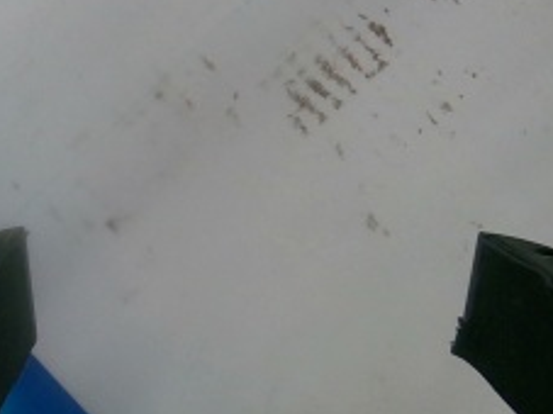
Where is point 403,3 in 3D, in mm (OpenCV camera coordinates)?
(67, -110, 303)

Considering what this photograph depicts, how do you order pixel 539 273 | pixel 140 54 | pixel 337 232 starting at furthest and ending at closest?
pixel 337 232 → pixel 140 54 → pixel 539 273

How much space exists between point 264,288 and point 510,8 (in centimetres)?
20.3

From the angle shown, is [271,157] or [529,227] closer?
[271,157]

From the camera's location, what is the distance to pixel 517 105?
0.315 m

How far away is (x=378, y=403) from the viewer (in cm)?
31.4

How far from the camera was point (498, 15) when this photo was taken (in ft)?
1.018

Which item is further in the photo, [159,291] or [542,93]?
[542,93]

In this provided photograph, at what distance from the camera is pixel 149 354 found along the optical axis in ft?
0.960

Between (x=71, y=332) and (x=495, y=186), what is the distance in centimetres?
25.2

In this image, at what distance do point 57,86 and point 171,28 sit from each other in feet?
0.232

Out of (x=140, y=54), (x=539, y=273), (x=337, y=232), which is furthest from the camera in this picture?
(x=337, y=232)

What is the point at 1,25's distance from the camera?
0.892 ft

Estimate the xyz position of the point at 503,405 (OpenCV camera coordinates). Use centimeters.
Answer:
(12.8, 11.5, 32.5)

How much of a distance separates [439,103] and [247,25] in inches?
4.49

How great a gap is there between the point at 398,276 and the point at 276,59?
0.139 meters

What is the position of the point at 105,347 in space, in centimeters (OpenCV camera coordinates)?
(-9.7, 8.0, 28.9)

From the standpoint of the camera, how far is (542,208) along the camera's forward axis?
0.320 meters

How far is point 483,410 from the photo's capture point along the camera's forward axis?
12.71 inches

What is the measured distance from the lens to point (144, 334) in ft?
0.957

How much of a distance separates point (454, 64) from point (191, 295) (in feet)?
0.633

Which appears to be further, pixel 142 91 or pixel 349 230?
pixel 349 230

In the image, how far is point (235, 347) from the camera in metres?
0.300
